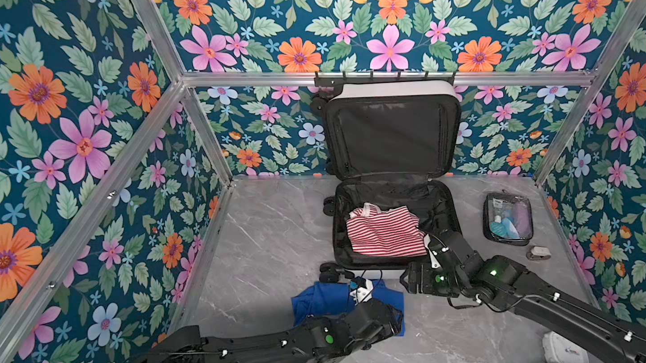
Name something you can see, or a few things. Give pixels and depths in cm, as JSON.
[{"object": "clear toiletry pouch black trim", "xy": [507, 217], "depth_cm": 109.5}, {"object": "small grey white box", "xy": [537, 253], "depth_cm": 97.6}]
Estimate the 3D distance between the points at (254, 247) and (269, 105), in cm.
44.7
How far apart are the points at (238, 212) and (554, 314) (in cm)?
97.4
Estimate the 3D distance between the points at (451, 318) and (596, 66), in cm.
81.5
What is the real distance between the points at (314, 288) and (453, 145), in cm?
57.5
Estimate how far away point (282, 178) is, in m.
1.251
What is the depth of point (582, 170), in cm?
103.2
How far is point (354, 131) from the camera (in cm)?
93.4
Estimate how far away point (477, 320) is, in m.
0.891
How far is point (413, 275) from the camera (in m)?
0.706
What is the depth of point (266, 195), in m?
1.177
